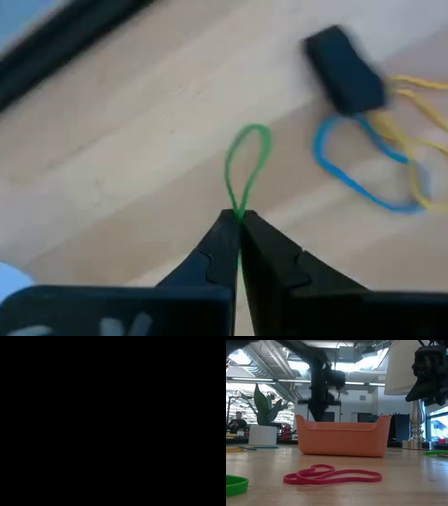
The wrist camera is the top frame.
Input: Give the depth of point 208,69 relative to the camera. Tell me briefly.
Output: Point 208,69 appears at a camera distance of 18.1 cm.
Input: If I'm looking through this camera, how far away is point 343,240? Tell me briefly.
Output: Point 343,240 lies at roughly 18.9 cm from the camera.
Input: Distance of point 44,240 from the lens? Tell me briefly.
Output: The depth of point 44,240 is 20.3 cm.
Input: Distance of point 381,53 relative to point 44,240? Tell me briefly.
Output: The estimated distance from point 381,53 to point 44,240 is 24.5 cm.
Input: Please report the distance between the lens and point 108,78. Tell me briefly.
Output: In camera coordinates, point 108,78 has a depth of 18.6 cm.
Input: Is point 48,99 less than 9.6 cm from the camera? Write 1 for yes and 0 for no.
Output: 0
